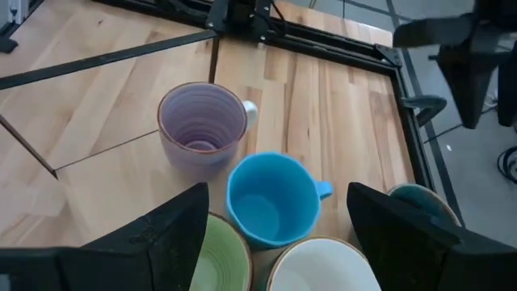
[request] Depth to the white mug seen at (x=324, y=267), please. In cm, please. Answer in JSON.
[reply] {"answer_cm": 20.3}
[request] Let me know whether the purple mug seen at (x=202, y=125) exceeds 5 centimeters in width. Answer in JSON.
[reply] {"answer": true}
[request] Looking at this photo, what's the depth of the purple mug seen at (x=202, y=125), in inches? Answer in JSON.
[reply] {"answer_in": 12.9}
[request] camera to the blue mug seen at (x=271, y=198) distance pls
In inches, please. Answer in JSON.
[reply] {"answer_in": 12.8}
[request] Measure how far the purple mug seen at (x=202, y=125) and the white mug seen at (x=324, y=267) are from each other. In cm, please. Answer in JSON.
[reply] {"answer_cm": 21.0}
